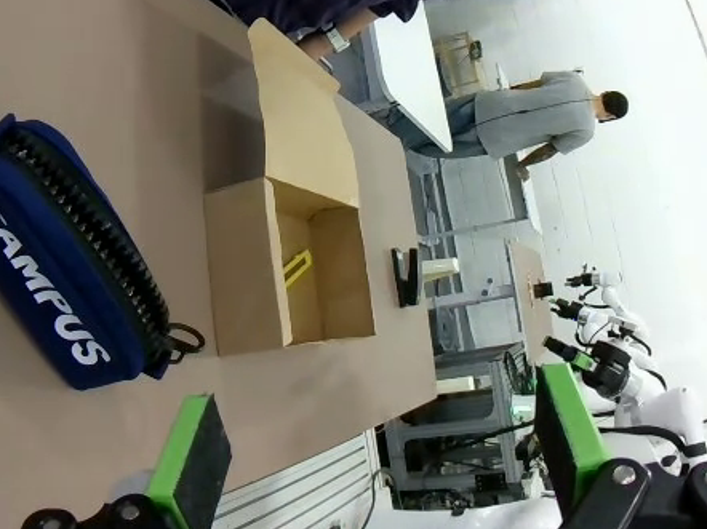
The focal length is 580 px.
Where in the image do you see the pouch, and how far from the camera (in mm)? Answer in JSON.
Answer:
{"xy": [56, 259], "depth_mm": 339}

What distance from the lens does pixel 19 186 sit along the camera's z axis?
0.32m

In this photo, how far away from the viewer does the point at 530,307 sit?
272.6 cm

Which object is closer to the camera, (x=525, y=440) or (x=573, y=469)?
(x=573, y=469)

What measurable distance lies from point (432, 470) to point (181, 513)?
9.862ft

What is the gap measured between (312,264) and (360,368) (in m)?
0.20

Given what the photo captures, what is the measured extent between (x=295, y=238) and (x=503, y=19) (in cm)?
430.5

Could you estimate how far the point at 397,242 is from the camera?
117.5cm

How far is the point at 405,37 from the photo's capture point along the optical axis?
1.52m

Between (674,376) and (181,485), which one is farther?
(674,376)

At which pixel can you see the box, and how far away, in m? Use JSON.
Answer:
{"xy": [240, 267], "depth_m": 0.603}

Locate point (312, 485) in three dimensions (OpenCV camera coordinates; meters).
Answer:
(-0.073, 0.390, 0.973)

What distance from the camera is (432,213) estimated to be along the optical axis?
14.136ft

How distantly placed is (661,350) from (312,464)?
3688 mm

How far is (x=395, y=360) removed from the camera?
1059 mm

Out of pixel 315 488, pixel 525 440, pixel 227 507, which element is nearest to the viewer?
pixel 227 507

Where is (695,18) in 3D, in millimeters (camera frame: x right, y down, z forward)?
(2642, -1871, 3643)

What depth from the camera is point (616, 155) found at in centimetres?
398.5

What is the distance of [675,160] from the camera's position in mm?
3780

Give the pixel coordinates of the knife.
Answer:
[296,267]
